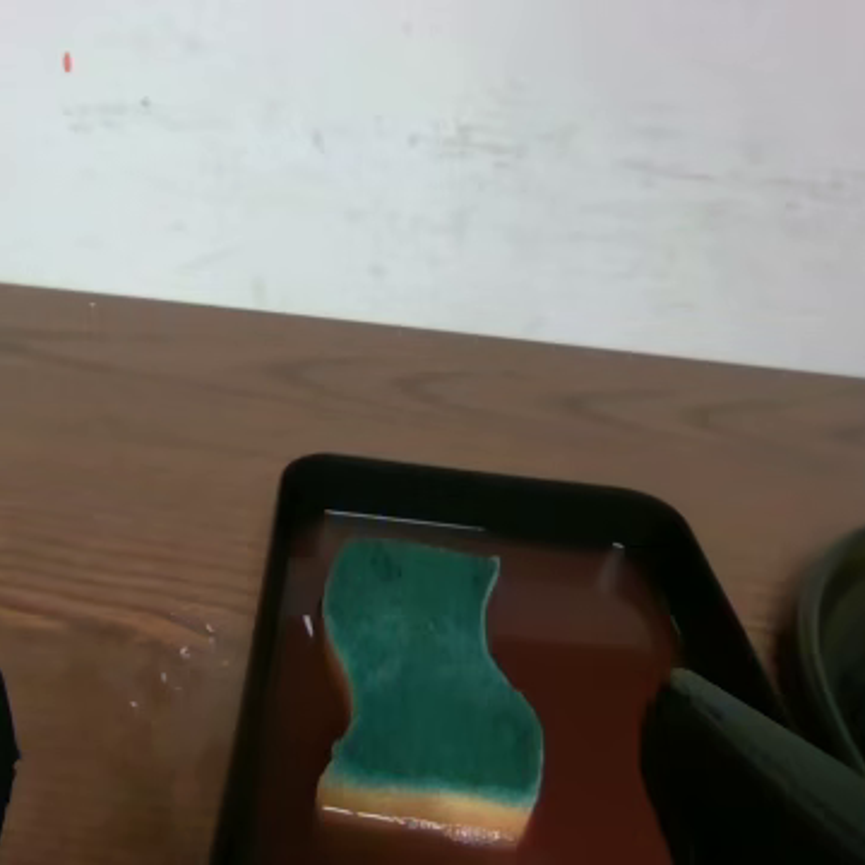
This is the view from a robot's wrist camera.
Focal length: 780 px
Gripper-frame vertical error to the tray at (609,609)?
The up/down offset of the tray at (609,609) from the tool axis, in the end effector's frame, is 15.7cm down.
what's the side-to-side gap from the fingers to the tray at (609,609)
The left/right displacement of the tray at (609,609) relative to the tool tip is 12.8cm to the right.
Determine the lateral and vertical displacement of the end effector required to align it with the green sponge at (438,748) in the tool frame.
To center the green sponge at (438,748) on the tool axis, the gripper moves 3.6cm to the right and 13.1cm down.
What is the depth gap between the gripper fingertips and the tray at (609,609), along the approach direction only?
The forward offset of the tray at (609,609) from the gripper's fingertips along the approach axis is 21.5cm.
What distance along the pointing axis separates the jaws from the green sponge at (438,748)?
Ignoring sideways offset, the green sponge at (438,748) is ahead of the fingertips along the tool axis by 11.1cm.
